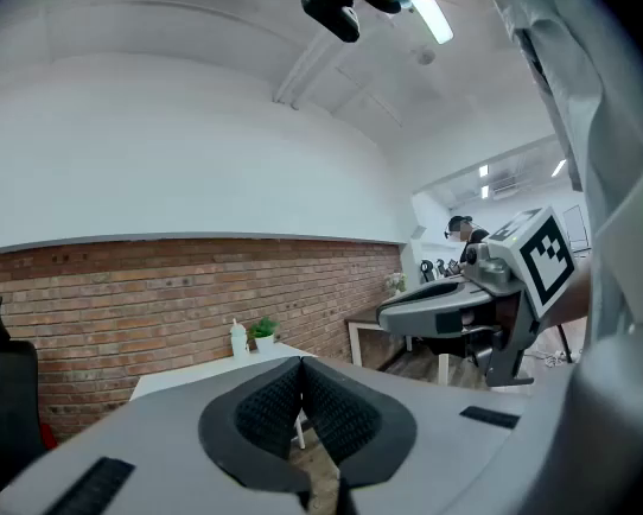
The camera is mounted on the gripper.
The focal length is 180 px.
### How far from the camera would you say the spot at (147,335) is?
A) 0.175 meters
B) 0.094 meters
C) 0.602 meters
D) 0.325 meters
C

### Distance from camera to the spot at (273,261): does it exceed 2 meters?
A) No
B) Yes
A

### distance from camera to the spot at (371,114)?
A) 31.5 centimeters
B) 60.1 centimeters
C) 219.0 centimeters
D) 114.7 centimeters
C

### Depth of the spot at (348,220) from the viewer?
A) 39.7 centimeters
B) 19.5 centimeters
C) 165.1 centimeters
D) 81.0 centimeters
C

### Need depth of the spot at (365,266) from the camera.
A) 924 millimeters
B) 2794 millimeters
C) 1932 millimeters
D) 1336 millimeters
C

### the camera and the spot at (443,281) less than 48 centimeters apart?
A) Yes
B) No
A

